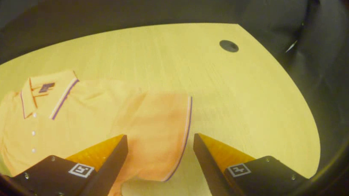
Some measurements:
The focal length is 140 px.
### From the camera's point of view, is the shirt at (87,115) more than 9 centimetres away? True or false?
True.

### Is the distance from the camera to the spot at pixel (240,166) greater than the distance to the spot at pixel (60,142)? True or false?
False.

### Please identify which of the spot at pixel (190,69) and the spot at pixel (94,150) is nearest the camera.
spot at pixel (94,150)

### From this vantage point, how far off is the spot at pixel (157,126)? Report lengths in centimeters. Leave out the unit.
19.3

### camera to the spot at pixel (225,160) distance pls
Report lengths in centimeters. Leave out the unit.
9.5

### Guess how far the spot at pixel (218,8) is from the lens. Report lengths in centimeters. Leave out the unit.
36.6

### how far between the spot at pixel (60,142) and the shirt at (87,115)
Report lengths in centimeters. Leave out the unit.
7.5

### How far are the spot at pixel (157,126) and the spot at pixel (218,8) from each other? Report lengths in centimeters. Leave out the unit.
46.9

